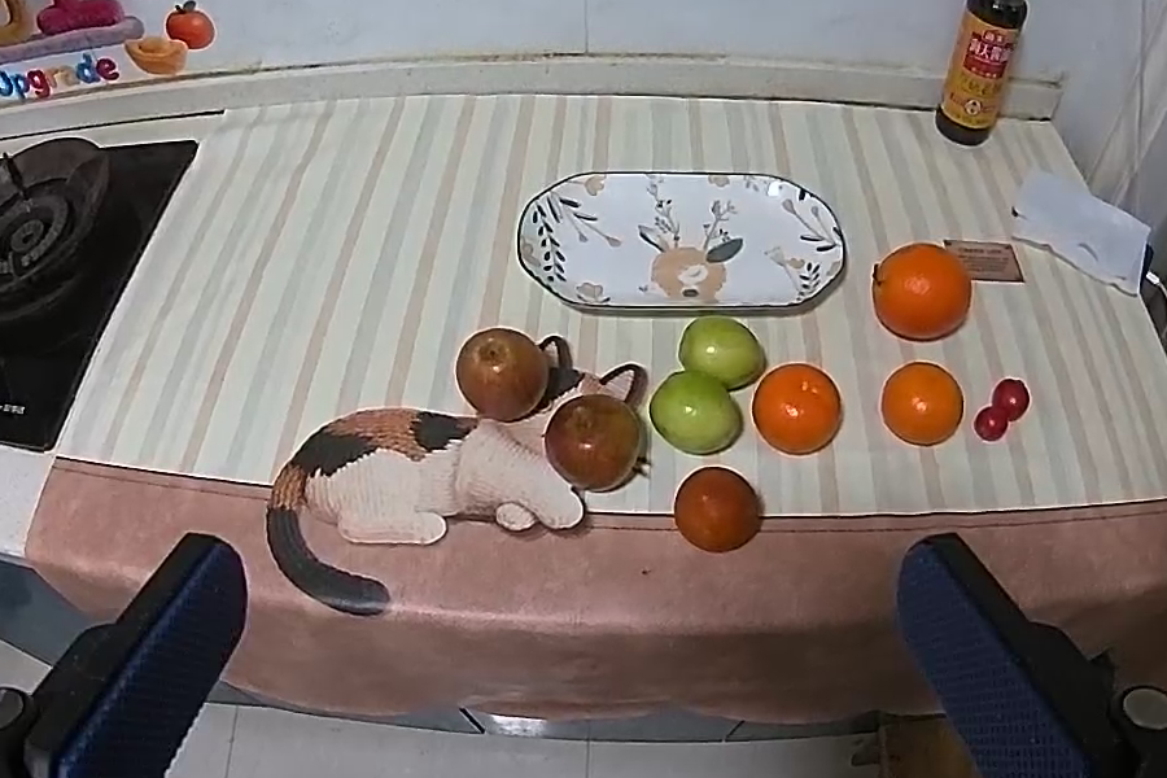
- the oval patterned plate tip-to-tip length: 28.2 cm.
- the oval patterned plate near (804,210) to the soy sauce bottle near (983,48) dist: 25.9 cm.
